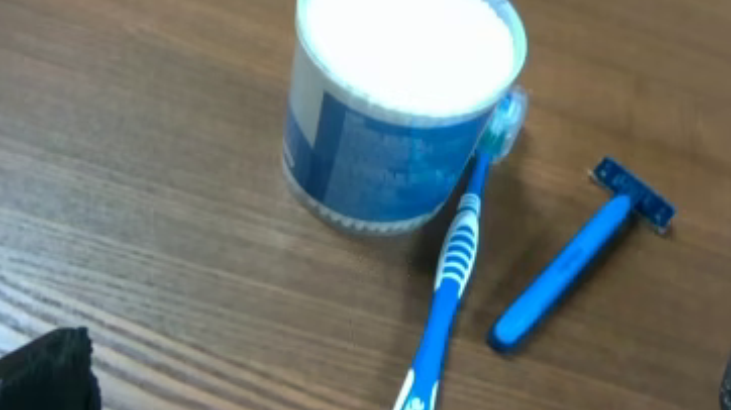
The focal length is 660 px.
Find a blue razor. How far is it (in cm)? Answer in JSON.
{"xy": [635, 200], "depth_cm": 29.8}
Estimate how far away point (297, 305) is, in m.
0.236
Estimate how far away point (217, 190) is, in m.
0.259
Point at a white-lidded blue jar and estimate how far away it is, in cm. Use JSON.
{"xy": [374, 152], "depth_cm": 22.3}
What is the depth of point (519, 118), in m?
0.293
